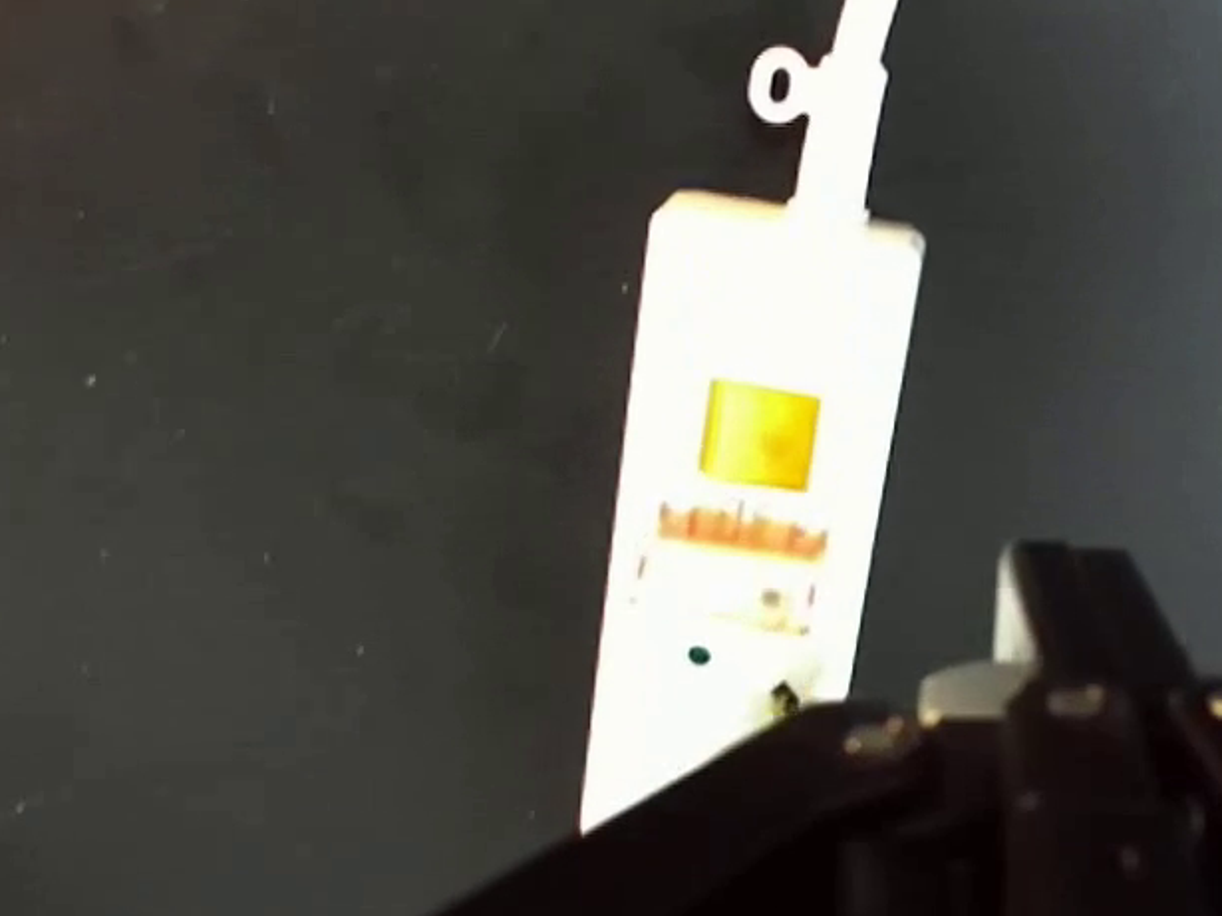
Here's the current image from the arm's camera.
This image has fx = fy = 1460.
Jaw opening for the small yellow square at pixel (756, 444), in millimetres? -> About 21mm, judging by the image.
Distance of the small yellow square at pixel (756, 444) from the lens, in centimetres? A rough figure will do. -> Somewhere near 27cm.
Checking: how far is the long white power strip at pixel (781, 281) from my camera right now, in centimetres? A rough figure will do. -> 27cm from the camera.
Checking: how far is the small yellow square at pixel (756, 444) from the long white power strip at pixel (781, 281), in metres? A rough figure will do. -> Around 0.03m.
